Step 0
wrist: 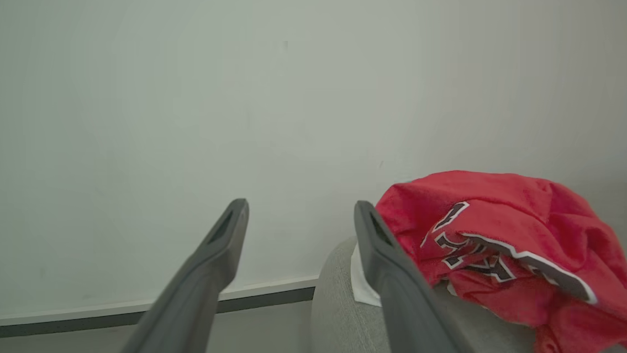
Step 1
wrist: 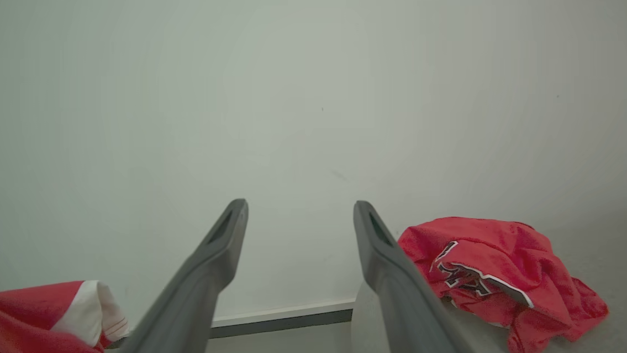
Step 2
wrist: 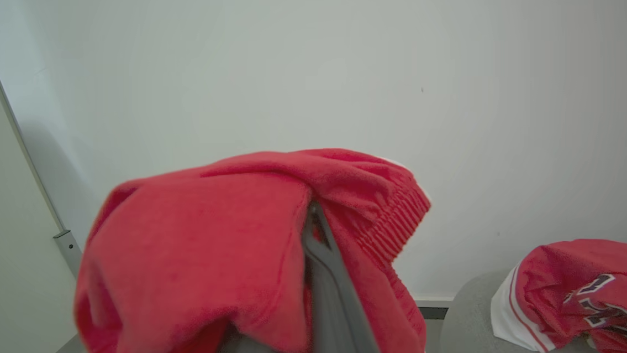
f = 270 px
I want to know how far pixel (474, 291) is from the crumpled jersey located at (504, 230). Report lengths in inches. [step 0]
2.3
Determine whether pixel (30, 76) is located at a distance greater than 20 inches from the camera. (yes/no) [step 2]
yes
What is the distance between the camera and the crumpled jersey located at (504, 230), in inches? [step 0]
6.7
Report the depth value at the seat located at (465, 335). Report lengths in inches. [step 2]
14.2
